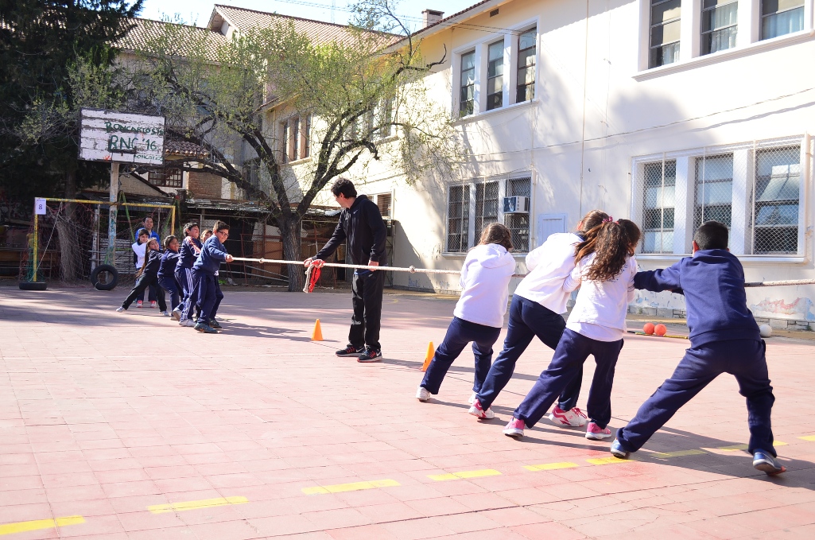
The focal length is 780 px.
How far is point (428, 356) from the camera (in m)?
8.883
